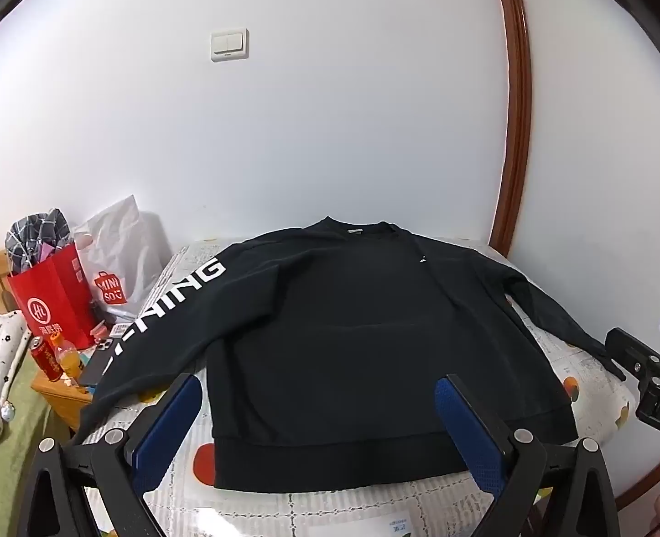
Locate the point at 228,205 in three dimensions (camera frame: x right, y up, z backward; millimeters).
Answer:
(-257, 165, -672)

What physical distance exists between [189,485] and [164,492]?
0.102 feet

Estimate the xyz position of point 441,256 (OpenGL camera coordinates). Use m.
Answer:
(0.268, 0.033, -0.639)

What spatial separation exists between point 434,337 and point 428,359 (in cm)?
4.8

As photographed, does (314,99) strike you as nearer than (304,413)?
No

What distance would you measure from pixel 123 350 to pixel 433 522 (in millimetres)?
472

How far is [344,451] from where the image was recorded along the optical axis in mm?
238

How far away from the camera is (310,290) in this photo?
496 mm

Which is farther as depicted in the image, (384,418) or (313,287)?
(313,287)

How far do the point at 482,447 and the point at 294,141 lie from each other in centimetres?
68.3

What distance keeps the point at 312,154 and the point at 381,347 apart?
0.49 m

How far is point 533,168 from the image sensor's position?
618 millimetres

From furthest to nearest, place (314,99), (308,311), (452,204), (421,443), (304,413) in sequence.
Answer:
(452,204), (314,99), (308,311), (304,413), (421,443)

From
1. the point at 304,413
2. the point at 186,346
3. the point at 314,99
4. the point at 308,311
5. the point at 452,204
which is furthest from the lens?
the point at 452,204

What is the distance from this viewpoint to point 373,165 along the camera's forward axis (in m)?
0.68

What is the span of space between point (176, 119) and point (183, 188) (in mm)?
185

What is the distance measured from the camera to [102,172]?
21.60 inches

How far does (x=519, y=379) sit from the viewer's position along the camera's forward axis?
0.31 metres

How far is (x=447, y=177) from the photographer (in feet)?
2.37

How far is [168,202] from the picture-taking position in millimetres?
634

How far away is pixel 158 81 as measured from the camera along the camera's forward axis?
48.3cm

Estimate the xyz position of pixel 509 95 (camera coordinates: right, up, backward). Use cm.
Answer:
(53.7, 53.1, -59.1)

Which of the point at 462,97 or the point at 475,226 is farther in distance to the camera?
the point at 475,226
